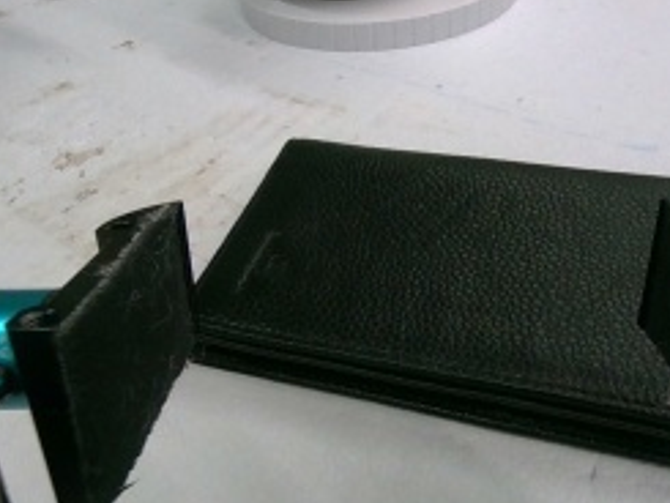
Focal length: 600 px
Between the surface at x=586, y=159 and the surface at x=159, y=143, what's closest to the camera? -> surface at x=586, y=159
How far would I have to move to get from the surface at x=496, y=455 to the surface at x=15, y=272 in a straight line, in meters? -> 0.172
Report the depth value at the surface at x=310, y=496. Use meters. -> 0.141
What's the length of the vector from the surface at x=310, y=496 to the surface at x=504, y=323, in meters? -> 0.064
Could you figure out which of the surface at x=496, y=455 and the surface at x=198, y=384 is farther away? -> surface at x=198, y=384
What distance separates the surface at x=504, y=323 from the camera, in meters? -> 0.149
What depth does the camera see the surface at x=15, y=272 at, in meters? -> 0.214
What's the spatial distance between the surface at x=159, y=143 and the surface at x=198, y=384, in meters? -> 0.134
